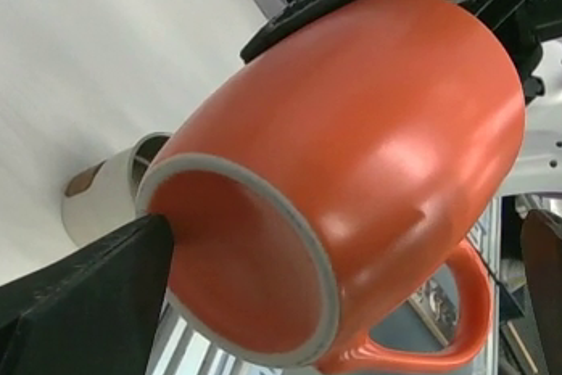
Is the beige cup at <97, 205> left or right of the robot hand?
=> Left.
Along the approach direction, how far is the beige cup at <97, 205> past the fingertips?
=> 16.3 cm.
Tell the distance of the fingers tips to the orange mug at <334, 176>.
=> 2.3 cm.
